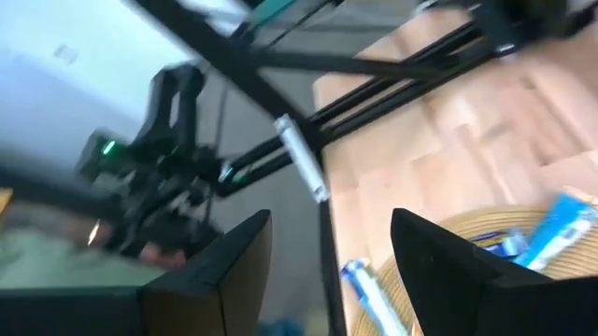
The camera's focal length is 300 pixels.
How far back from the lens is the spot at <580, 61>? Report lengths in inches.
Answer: Looks like 14.0 in.
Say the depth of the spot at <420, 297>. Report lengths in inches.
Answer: Somewhere near 3.3 in.
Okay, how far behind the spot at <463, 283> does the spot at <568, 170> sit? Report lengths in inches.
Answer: About 9.8 in.
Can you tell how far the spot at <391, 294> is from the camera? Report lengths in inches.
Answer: About 14.4 in from the camera.
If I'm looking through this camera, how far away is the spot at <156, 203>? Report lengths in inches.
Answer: Approximately 18.0 in.
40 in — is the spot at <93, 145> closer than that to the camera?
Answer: Yep
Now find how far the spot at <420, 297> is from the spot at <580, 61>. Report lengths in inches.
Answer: Around 17.0 in.
